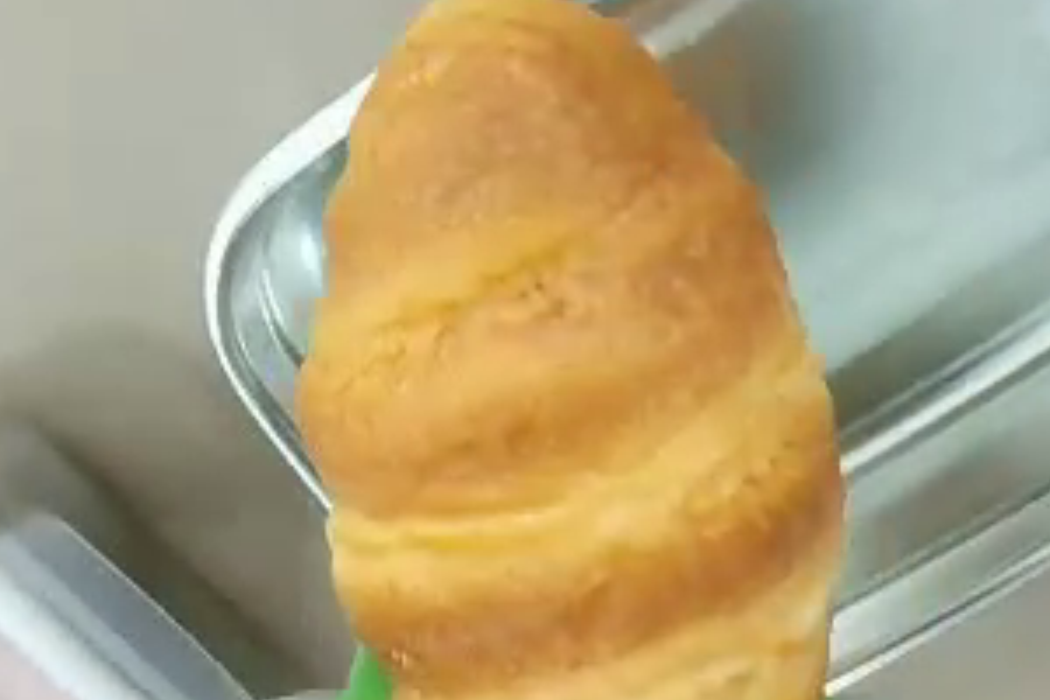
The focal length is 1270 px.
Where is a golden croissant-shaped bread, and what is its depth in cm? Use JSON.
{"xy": [561, 379], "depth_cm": 9.8}
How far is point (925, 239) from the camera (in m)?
0.239
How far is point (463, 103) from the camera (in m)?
0.102
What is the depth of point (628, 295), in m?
0.100
